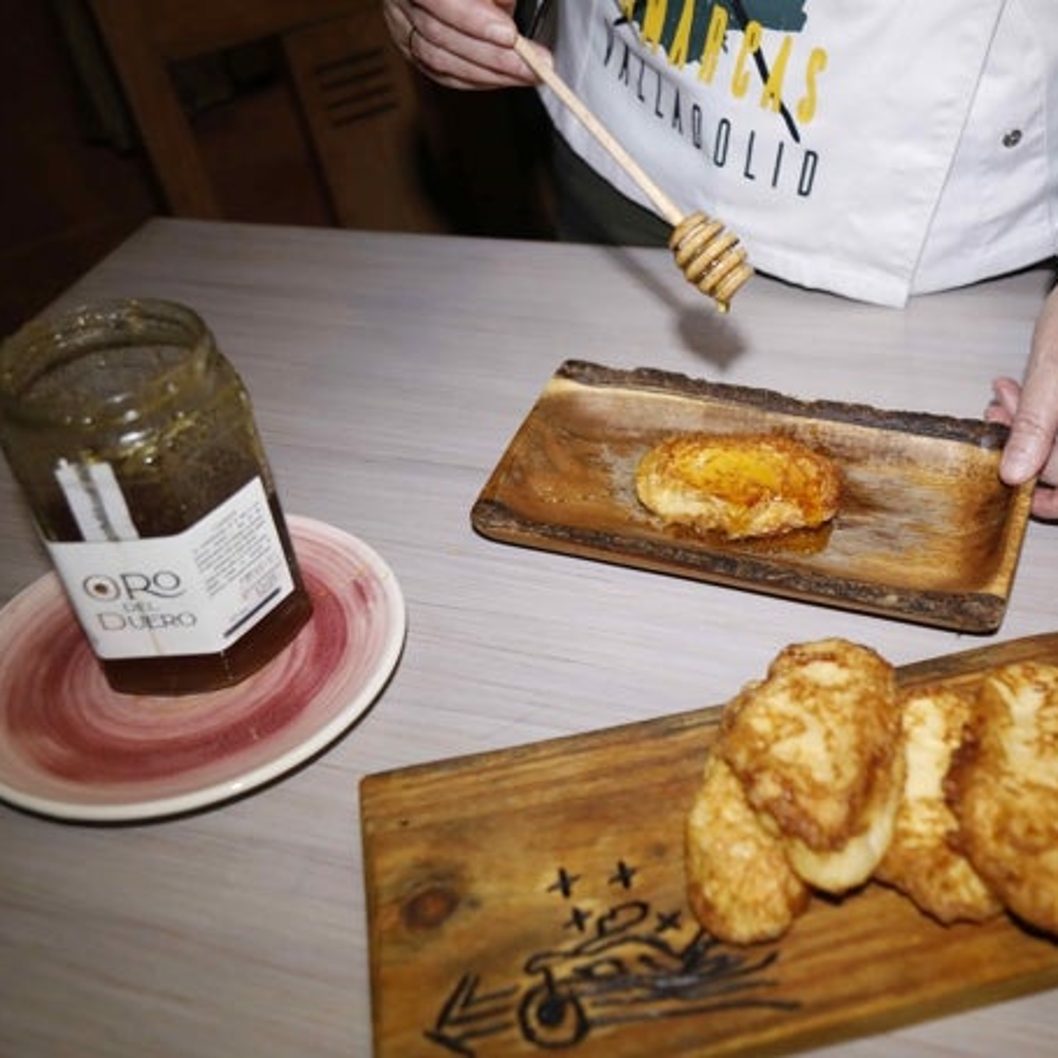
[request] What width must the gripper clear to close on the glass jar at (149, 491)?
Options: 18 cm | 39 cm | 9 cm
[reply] 9 cm
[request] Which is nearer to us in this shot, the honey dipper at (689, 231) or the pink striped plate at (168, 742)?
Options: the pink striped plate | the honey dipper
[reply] the pink striped plate
